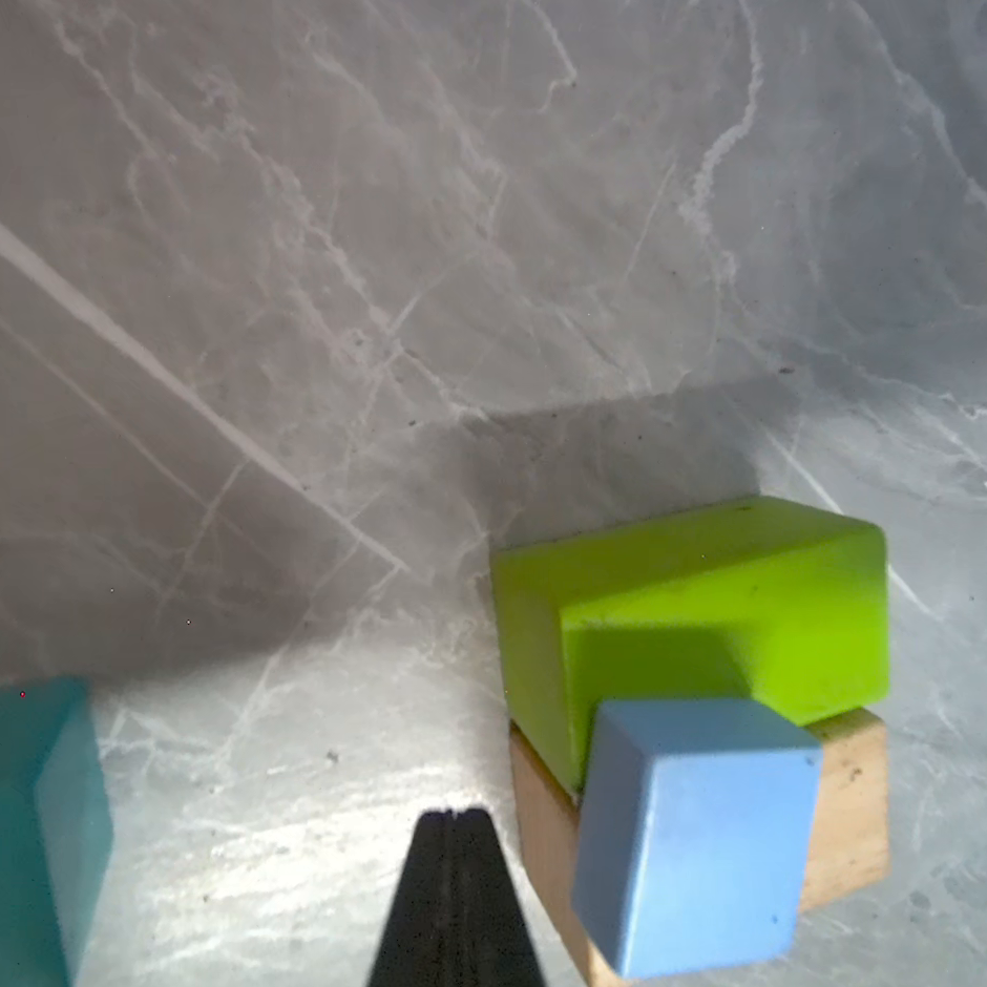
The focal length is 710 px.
What's the grasp width for the smooth light blue cube at (701, 772)? [inches] 1.3
How far away does the smooth light blue cube at (701, 772) sit from the point where this was shot? [inches] 3.7
how far apart the lime green brick at (729, 597) and the smooth light blue cube at (701, 772)
[inches] 1.0
